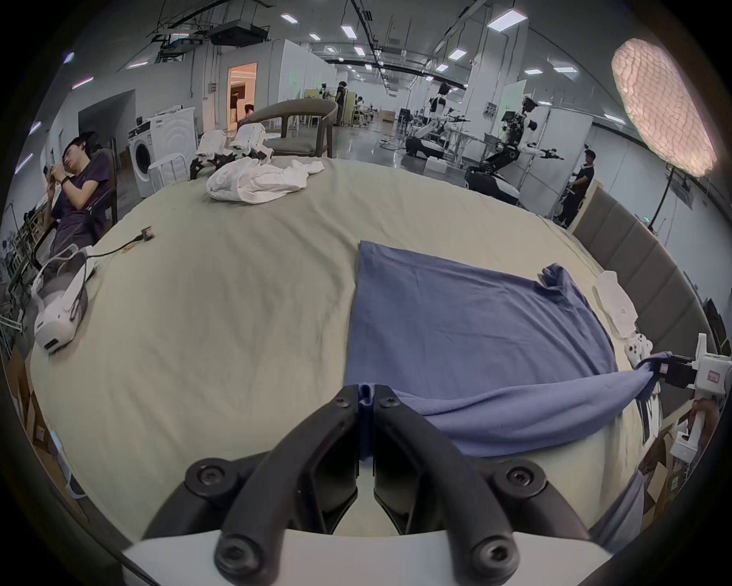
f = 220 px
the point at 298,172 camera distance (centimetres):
56.4
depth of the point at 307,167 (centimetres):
63.4
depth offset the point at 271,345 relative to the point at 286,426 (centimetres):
5.4
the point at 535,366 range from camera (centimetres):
25.6
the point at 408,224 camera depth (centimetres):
46.1
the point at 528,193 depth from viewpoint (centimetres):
244.9
